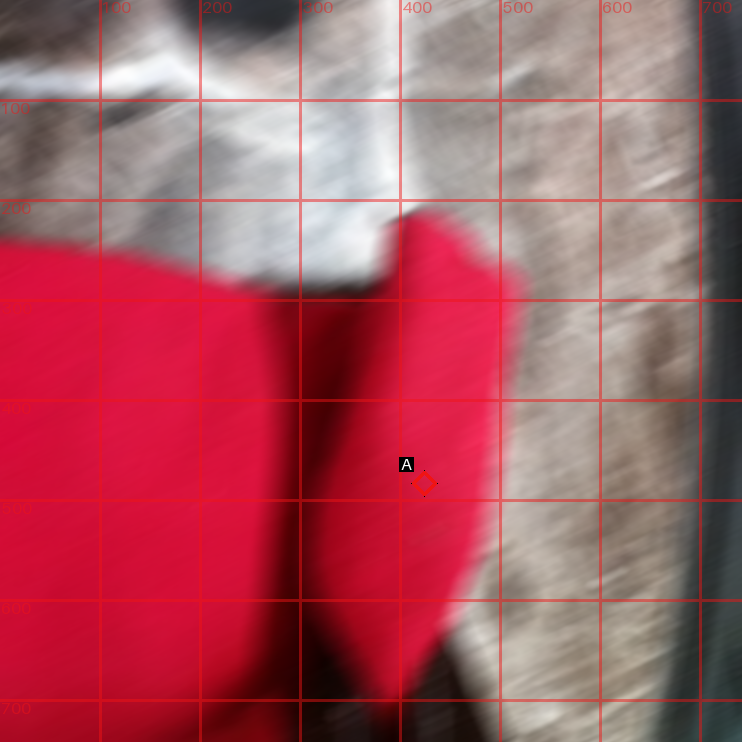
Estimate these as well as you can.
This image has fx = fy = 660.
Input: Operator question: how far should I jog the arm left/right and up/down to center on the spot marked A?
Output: It needs 0.4 centimeters to the right and 3.3 centimeters up.
